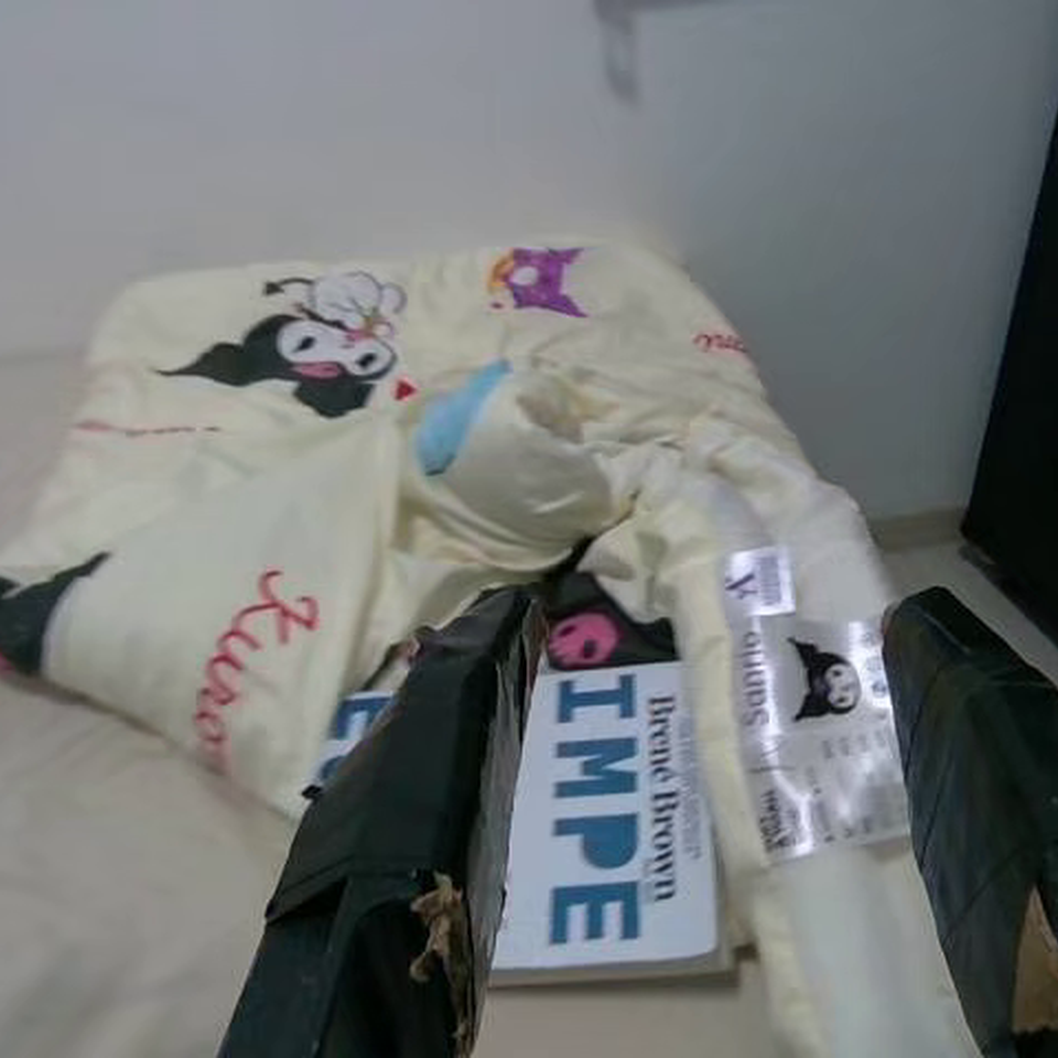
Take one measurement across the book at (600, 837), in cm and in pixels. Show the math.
Real size ≈ 14.2 cm
Edge pixels: (588, 671), (612, 979)
Size in the image = √((612 − 588)² + (979 − 671)²) = 309 px
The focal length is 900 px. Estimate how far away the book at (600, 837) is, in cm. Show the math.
Depth = focal length × real size ÷ size in the image = 900 × 14.2 ÷ 309 = 41.4 cm
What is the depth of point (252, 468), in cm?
64.4
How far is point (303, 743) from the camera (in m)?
0.464
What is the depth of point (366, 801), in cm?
6.9
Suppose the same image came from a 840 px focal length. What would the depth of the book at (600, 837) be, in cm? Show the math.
Depth = focal length × real size ÷ size in the image = 840 × 14.2 ÷ 309 = 38.6 cm
